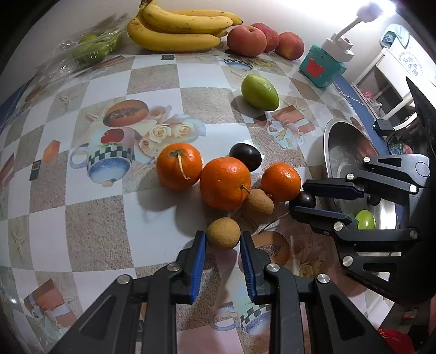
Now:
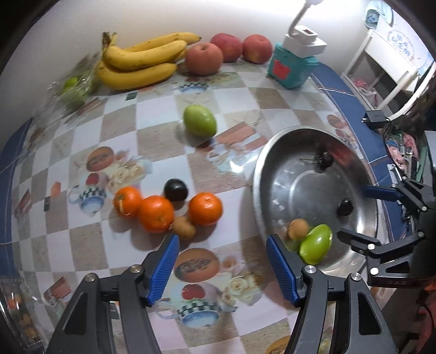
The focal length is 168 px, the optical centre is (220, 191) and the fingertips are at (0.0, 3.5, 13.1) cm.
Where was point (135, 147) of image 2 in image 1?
[179, 105]
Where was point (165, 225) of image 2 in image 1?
[244, 197]
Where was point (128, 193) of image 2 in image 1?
[187, 150]
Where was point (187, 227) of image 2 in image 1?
[270, 202]
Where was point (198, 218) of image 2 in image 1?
[280, 191]
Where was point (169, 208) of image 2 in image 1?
[248, 175]
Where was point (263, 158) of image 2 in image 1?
[327, 140]
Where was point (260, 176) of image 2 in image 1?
[328, 157]
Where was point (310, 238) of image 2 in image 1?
[360, 221]
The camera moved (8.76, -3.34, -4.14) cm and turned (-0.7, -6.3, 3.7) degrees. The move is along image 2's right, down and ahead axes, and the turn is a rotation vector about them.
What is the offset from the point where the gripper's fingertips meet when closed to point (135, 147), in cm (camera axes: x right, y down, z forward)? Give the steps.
Match in image 1: (179, 105)
Lens distortion: too large to triangulate
Depth by eye ~ 21.0 cm
Right of the camera ~ -12.1 cm
Down from the camera ~ -6.2 cm
From the fingertips = (right, down, depth) - fingertips = (-12.1, -6.2, 21.0) - (0.0, 3.5, 13.1) = (-12.1, -9.7, 7.9) cm
Between the fingers? no
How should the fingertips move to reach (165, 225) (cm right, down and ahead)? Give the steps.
Match in image 1: (244, 197)
Lens distortion: small
Corrected for the turn = (244, 197) rotated by (0.7, 6.3, -3.7) degrees = (263, 193)
Parallax in x = 263 - 165 = 98 px
Pixels from centre = 263 - 220 = 43 px
Depth = (focal length * move right - pixels from centre * move ahead) / parallax = (168 * 8.76 - 43 * (-4.14)) / 98 = (1471.68 - (-178.02)) / 98 = 1649.7 / 98 = 16.8 cm
Right of the camera ~ -5.8 cm
Down from the camera ~ 3.6 cm
From the fingertips = (right, down, depth) - fingertips = (-5.8, 3.6, 16.8) - (0.0, 3.5, 13.1) = (-5.8, 0.1, 3.7) cm
Between the fingers? no
